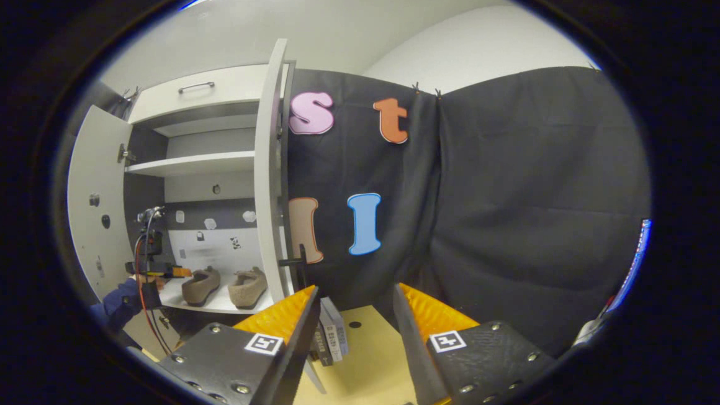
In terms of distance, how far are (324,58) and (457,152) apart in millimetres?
2239

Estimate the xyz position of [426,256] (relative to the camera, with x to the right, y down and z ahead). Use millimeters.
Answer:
(340, 311, 946)

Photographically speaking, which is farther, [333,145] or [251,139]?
[333,145]

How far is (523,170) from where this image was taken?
554 millimetres

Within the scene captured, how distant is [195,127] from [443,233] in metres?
1.123

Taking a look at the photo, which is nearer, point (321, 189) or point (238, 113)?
point (238, 113)

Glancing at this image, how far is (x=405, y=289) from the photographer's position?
0.439 feet

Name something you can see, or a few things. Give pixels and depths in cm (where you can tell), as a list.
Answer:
- desk (367, 362)
- sleeve (120, 300)
- shoe cabinet (205, 163): 38.7 cm

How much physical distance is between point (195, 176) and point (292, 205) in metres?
0.418

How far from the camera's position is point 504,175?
0.628 meters

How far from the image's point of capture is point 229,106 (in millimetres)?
373

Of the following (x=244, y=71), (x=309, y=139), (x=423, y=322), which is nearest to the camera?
(x=423, y=322)

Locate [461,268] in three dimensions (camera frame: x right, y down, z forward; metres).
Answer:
(0.440, 0.319, 0.738)

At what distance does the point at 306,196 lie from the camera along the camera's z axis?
0.758 m

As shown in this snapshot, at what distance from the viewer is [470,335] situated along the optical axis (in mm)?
59

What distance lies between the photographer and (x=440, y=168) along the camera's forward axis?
92.9cm

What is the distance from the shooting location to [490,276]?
609 mm

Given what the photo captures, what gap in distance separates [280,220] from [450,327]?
0.405 m
